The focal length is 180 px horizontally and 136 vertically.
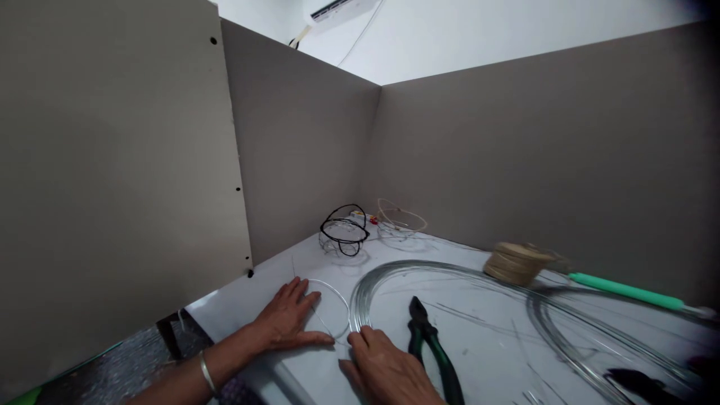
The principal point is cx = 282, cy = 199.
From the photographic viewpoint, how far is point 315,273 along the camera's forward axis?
1.468 ft

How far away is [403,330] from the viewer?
321 millimetres

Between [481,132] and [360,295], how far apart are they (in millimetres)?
920

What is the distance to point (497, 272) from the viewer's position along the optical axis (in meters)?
0.428

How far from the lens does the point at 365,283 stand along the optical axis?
41.9 cm

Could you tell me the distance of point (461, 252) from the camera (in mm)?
534

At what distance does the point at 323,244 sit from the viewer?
1.813 ft

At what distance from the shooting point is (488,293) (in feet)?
1.315

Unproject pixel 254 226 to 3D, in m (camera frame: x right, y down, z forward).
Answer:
(-0.064, 0.083, 0.408)

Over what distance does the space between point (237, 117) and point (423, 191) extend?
0.766 meters

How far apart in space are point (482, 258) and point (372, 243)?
28.5cm

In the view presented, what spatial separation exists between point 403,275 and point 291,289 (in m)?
0.290

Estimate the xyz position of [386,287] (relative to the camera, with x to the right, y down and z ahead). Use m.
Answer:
(0.238, 0.267, 0.410)

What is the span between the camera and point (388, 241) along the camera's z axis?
59.9 cm

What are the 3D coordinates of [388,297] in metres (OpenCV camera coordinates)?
(0.229, 0.280, 0.384)

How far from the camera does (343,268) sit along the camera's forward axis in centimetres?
46.6
